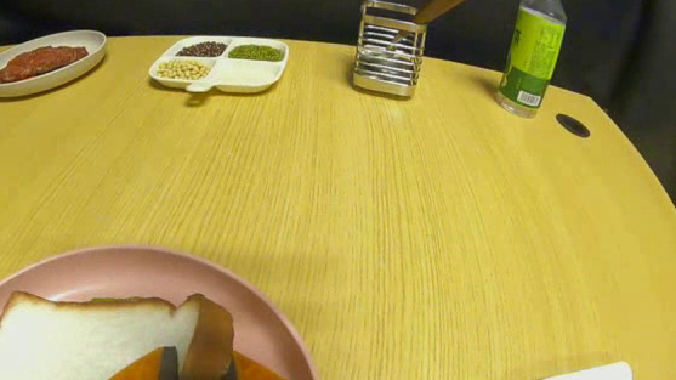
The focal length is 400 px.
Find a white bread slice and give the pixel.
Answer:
(66, 356)

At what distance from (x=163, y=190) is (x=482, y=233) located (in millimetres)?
255

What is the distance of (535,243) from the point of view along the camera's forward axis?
11.96 inches

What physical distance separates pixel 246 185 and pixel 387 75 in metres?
0.24

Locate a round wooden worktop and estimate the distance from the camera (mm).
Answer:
[339,198], 311 mm

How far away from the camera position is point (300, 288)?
0.790 ft

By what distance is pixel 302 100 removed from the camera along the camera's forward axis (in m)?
0.42

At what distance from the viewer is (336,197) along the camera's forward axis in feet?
1.02

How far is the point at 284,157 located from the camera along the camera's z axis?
0.34 m

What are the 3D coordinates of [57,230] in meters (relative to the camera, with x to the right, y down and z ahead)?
(-0.197, 0.033, 0.231)

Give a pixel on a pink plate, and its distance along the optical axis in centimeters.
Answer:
[114, 271], 19.8 centimeters

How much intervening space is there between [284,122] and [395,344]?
257 mm

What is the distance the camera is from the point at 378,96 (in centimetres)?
45.5

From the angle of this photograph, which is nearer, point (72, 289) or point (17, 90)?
point (72, 289)

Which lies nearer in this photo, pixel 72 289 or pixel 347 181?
pixel 72 289

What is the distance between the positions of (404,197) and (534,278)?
132mm

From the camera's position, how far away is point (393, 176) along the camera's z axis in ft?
1.12

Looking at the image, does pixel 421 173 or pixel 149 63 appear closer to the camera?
pixel 421 173

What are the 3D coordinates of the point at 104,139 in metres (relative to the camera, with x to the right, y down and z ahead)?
(-0.214, -0.058, 0.323)

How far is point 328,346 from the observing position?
213 millimetres
